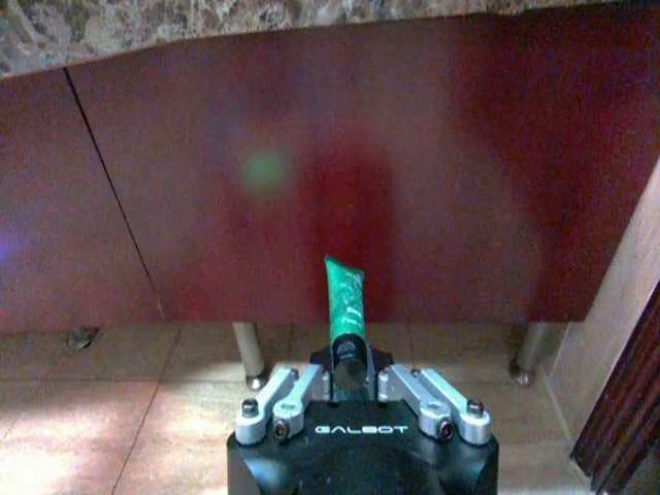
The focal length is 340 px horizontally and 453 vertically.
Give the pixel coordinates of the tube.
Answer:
(345, 304)

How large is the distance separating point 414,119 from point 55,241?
608 millimetres

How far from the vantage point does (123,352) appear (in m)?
0.898

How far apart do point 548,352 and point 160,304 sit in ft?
2.577

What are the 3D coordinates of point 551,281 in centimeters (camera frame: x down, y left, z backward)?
(3.1, -36.0, -54.2)

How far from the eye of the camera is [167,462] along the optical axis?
708 millimetres

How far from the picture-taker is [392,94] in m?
0.418

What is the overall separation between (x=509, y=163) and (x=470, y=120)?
7.7 centimetres

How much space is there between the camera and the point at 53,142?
1.592ft

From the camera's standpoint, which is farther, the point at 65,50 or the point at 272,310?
the point at 272,310

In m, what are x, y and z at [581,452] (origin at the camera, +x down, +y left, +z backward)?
(0.264, -0.450, -0.595)

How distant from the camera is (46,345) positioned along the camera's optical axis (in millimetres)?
934

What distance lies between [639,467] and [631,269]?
0.773 ft

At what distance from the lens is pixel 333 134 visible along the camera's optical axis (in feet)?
1.474

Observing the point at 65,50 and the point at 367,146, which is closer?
the point at 65,50

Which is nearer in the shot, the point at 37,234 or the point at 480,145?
the point at 480,145

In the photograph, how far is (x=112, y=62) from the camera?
0.423m

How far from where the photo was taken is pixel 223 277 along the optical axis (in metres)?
0.588
